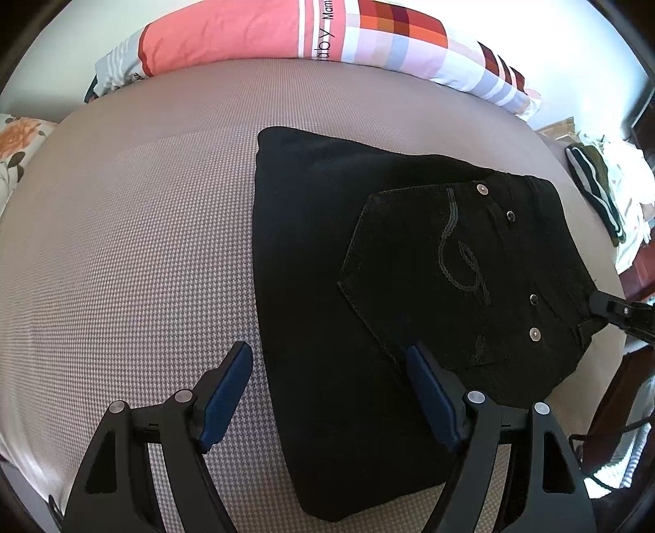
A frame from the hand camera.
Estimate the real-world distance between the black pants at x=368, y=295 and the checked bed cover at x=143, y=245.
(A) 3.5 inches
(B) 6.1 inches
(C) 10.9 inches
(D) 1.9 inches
B
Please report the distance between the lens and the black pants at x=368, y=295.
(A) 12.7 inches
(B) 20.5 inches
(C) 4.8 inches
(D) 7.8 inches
C
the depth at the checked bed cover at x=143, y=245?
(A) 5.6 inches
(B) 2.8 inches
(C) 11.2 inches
A
